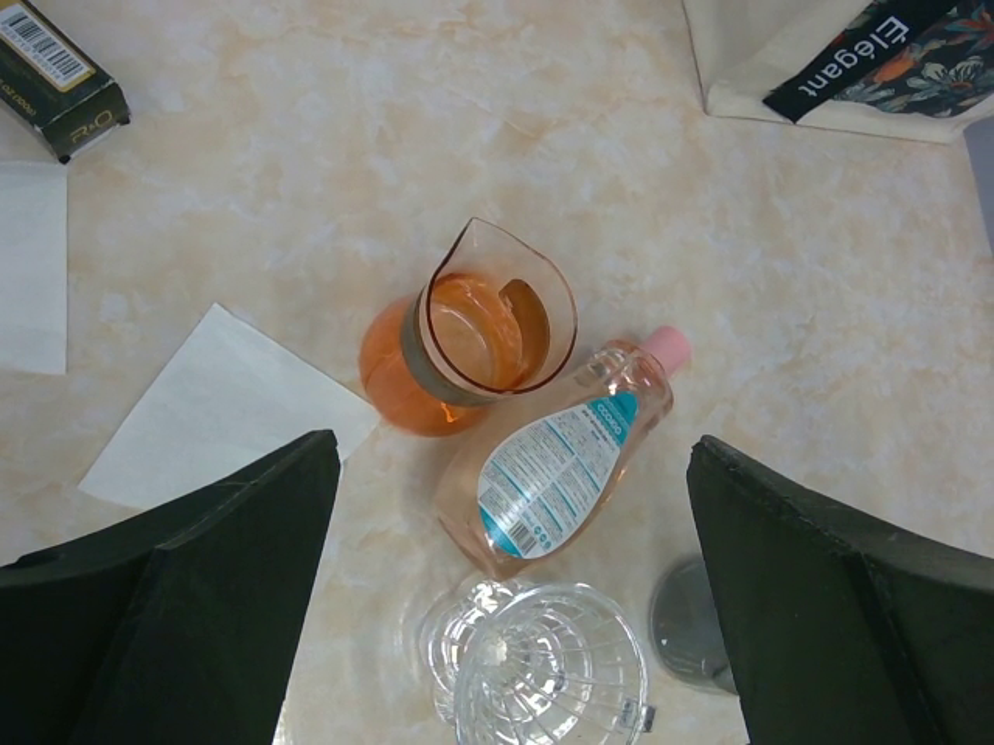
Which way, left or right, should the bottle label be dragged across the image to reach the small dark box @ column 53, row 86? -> left
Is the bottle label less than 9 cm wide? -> Yep
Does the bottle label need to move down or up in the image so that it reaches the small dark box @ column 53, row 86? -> up
